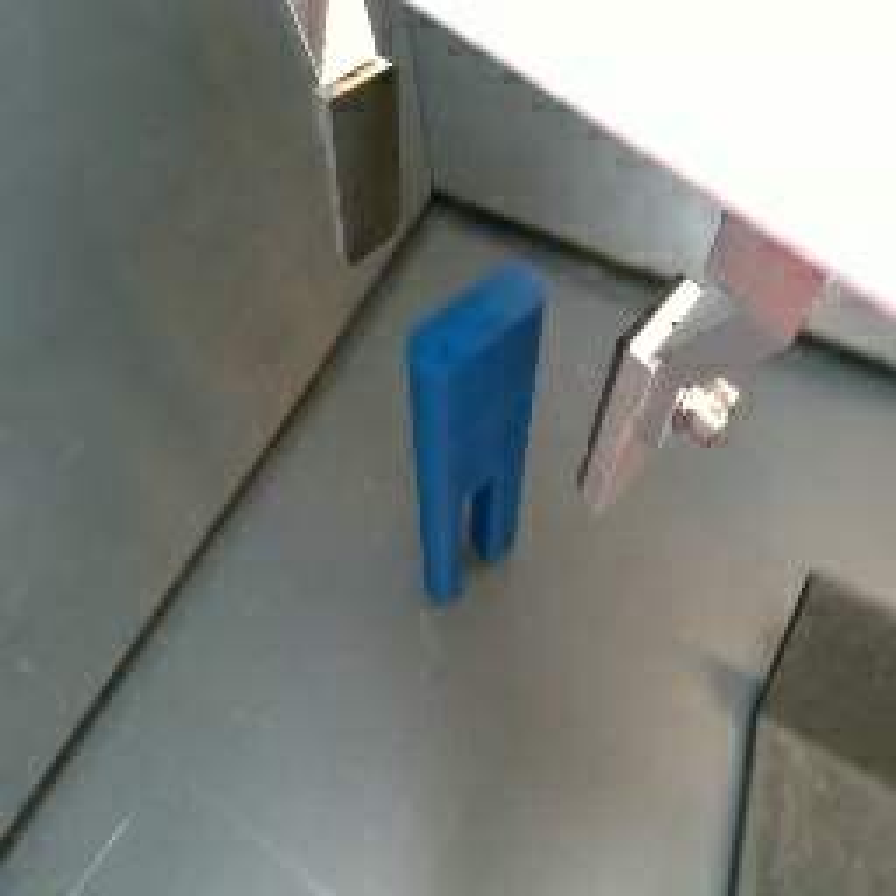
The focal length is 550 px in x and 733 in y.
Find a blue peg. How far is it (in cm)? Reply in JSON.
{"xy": [474, 362], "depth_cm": 14.0}
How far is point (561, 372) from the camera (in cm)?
26.6
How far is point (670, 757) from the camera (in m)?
0.19
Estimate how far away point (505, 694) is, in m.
0.20
